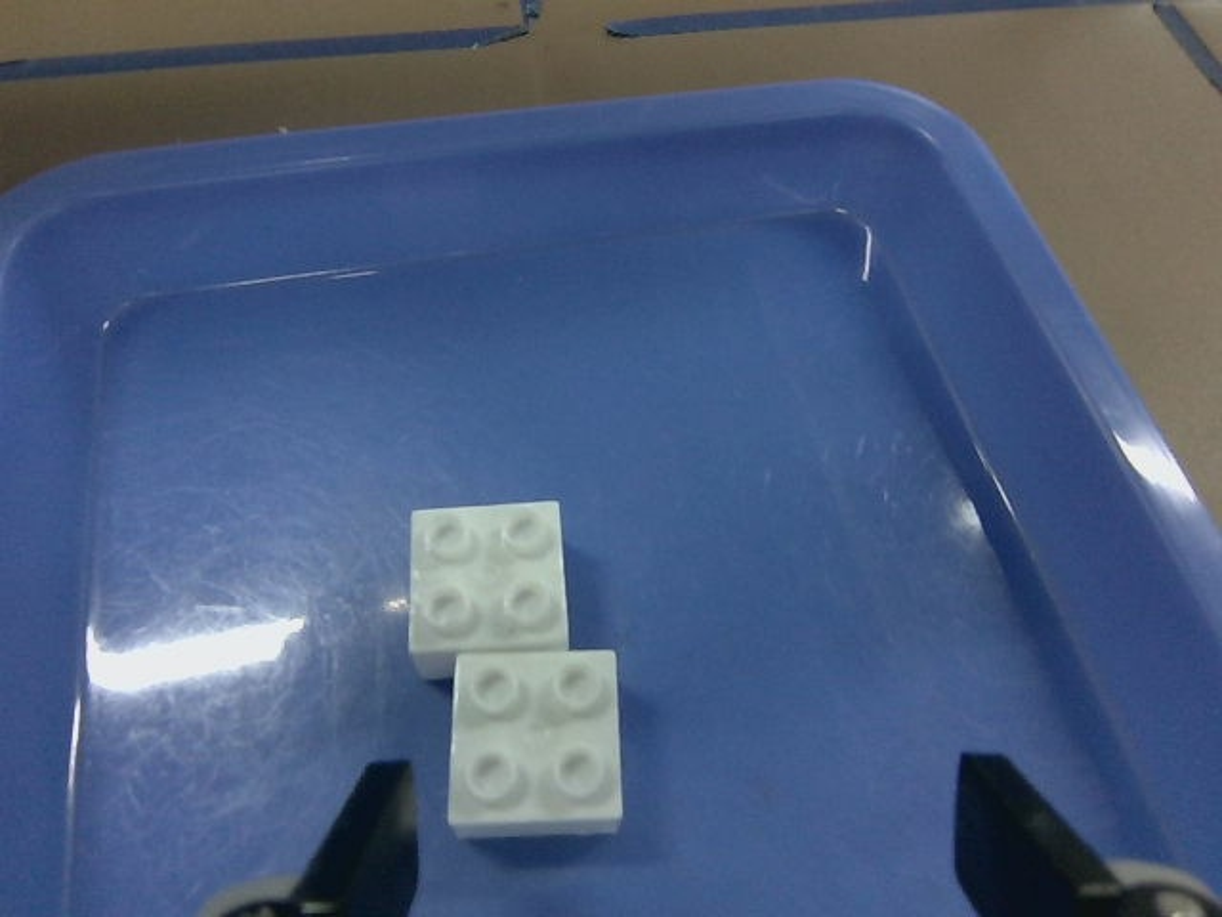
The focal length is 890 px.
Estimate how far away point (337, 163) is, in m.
0.23
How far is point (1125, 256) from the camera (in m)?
0.27
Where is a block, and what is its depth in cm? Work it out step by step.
Pixel: (537, 715)
Edge pixels: (531, 654), (536, 833)
Size in pixels = sqrt((536 - 531)^2 + (833 - 654)^2) = 179 px
Physical size ≈ 3.3 cm
Depth = focal length * physical size / size in pixels = 890 * 3.3 / 179 = 16.4 cm
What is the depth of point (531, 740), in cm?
16.9
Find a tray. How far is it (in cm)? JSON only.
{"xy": [888, 530], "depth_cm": 21.7}
